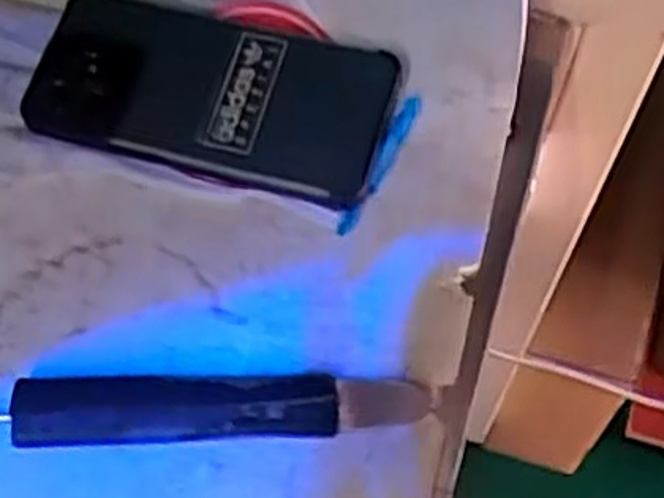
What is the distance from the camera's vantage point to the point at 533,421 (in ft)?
3.498

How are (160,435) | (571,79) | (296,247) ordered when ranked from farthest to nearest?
(571,79), (296,247), (160,435)

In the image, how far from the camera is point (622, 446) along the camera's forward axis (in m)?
1.094

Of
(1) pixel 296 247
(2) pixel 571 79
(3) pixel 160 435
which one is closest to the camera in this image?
(3) pixel 160 435

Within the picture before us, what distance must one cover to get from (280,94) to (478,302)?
0.128m

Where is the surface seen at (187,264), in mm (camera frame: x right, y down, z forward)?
(-63, 7, 451)

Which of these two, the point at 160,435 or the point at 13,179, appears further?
the point at 13,179

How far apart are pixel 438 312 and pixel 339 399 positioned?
0.206ft

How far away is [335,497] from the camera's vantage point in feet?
1.320

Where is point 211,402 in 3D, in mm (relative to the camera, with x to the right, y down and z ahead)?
(-48, 61, 411)

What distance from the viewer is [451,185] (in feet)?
1.585

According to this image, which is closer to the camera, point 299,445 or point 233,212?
point 299,445

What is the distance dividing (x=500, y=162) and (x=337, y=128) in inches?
3.05

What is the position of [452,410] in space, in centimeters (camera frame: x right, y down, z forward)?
(4.9, 6.6, 43.3)

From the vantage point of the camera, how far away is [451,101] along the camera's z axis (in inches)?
18.98

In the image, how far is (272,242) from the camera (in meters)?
0.453

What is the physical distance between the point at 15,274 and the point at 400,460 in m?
0.184

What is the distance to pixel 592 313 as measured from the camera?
104.3 cm

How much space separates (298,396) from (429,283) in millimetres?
81

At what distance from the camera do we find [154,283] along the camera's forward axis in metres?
0.448

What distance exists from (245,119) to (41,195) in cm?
9.9

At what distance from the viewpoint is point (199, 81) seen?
1.568ft

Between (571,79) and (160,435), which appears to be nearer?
(160,435)
